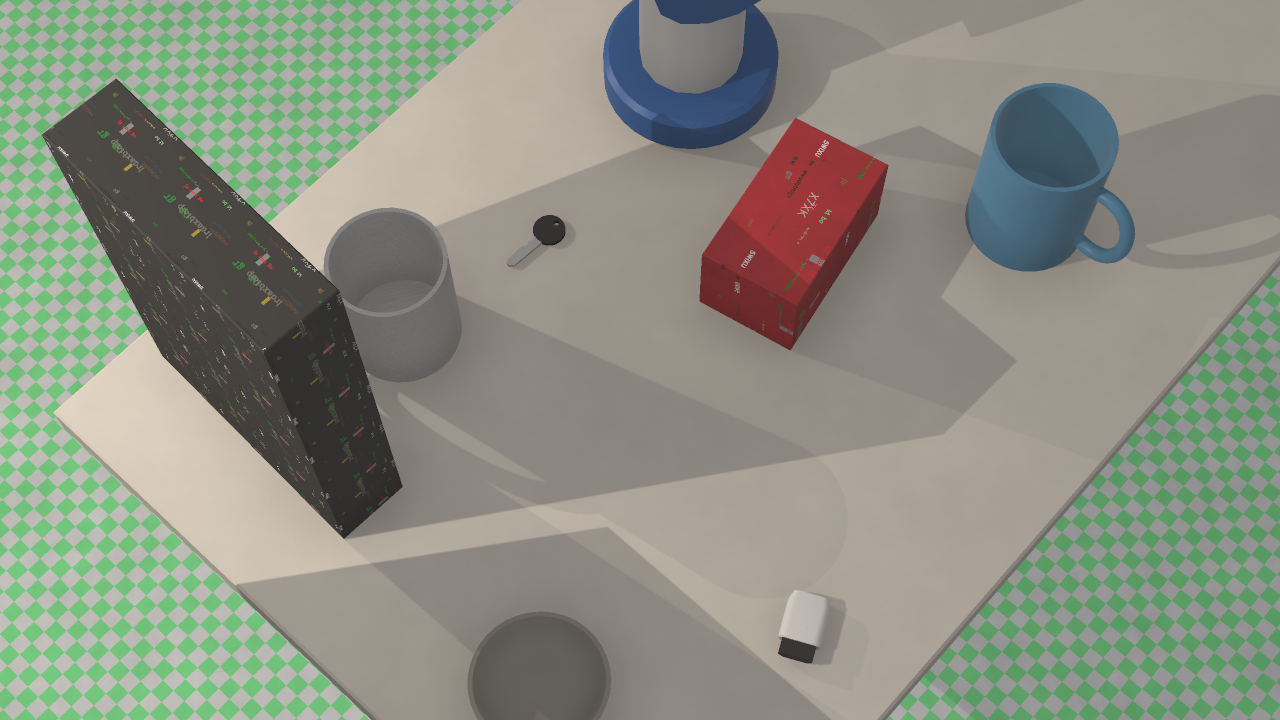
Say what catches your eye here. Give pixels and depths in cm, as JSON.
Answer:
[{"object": "mug", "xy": [392, 279], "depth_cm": 128.0}, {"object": "bowl", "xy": [539, 671], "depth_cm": 116.5}]

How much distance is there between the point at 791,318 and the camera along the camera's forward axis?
1.222 meters

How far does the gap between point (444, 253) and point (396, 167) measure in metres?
0.164

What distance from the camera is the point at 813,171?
124.4 cm

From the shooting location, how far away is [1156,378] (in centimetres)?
125.3

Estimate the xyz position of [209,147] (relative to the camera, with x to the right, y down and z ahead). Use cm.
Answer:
(-50.5, -24.9, 220.2)

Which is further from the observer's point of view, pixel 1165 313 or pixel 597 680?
pixel 1165 313

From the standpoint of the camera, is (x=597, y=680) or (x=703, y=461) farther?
(x=703, y=461)

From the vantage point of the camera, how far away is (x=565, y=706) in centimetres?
115.5

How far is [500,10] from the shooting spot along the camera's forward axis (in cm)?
228.4

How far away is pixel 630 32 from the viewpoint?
1.332 m

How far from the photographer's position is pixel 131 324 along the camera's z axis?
82.79 inches

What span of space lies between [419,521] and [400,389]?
0.095 m

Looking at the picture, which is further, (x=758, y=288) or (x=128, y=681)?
(x=128, y=681)

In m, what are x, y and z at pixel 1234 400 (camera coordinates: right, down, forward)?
(0.652, 0.044, 2.058)

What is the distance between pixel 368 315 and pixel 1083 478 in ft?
1.552

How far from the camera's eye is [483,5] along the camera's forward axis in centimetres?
228.7

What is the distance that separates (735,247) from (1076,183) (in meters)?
0.256
